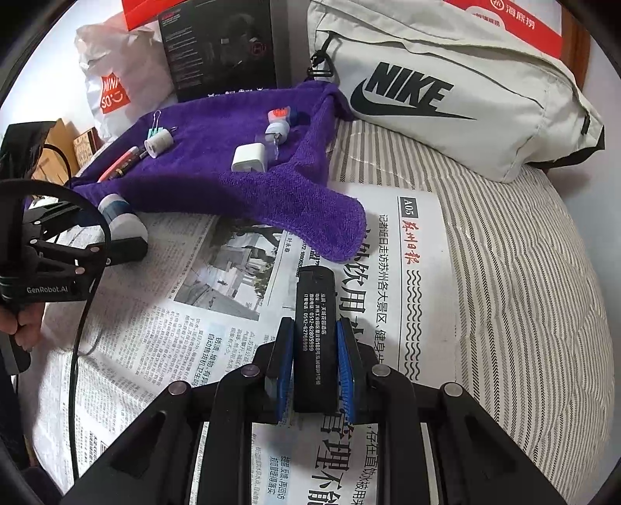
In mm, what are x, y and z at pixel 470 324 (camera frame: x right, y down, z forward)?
(97, 37, 123)

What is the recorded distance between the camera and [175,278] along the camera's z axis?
14.7cm

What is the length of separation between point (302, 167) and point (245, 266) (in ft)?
0.244

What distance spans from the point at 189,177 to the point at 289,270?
102mm

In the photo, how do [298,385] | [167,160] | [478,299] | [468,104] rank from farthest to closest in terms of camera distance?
[167,160] > [468,104] > [478,299] > [298,385]

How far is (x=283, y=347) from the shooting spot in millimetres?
94

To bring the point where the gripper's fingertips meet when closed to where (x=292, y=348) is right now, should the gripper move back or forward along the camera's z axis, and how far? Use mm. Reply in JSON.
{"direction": "back", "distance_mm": 29}

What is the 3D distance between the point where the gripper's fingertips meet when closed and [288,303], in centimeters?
2.3

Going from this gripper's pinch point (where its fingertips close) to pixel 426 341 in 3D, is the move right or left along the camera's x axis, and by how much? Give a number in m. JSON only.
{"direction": "right", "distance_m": 0.061}

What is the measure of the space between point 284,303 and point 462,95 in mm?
245

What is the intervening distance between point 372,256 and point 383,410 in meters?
0.102

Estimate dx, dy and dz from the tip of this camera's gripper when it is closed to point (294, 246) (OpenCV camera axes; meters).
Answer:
(-0.015, -0.049, 0.028)

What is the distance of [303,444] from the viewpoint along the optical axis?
8.8 cm

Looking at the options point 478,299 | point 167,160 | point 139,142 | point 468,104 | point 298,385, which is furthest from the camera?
point 139,142

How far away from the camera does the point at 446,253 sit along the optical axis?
146 mm

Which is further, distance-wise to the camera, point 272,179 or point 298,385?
point 272,179

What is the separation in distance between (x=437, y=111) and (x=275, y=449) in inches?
11.76

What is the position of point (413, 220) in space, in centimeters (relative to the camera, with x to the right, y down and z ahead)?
(7.1, -3.2, 16.0)

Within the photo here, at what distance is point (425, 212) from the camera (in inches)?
6.40

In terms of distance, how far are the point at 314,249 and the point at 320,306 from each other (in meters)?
0.046

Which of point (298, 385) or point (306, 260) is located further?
point (306, 260)

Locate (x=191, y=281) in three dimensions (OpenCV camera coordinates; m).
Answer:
(-0.084, 0.011, 0.146)

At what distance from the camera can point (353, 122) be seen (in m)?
0.265

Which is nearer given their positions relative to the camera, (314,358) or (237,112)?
(314,358)

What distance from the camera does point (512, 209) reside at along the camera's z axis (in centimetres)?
18.2

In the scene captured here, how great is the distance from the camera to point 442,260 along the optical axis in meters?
0.144

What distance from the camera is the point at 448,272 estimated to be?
140 mm
